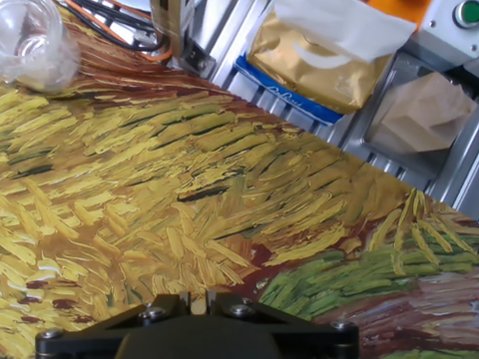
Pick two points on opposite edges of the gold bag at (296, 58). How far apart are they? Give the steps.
Real span ≈ 13.2 cm
Opposite edges: (253, 43), (373, 87)
Apparent span = √((373 − 253)² + (87 − 43)²) = 128 px
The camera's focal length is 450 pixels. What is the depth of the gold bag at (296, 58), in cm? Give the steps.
Depth = focal length × real span ÷ apparent span = 450 × 13.2 ÷ 128 = 46.4 cm
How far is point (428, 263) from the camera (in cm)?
55.2
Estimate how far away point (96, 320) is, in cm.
52.5
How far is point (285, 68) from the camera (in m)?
0.475
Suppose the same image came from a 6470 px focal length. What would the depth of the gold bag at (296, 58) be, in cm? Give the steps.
Depth = focal length × real span ÷ apparent span = 6470 × 13.2 ÷ 128 = 667.2 cm
